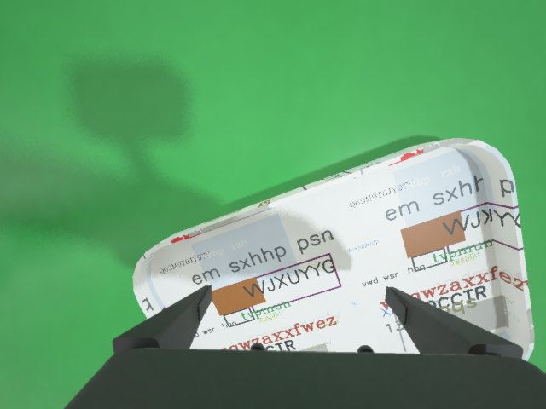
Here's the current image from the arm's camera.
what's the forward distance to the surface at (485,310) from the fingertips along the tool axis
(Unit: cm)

2.7 centimeters

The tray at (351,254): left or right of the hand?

Right

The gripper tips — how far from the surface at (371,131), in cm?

11.0 centimeters

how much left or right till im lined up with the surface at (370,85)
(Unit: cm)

Right: 4.3 centimeters

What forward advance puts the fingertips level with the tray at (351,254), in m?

0.025 meters

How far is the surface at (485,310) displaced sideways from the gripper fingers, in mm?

Right: 142 millimeters

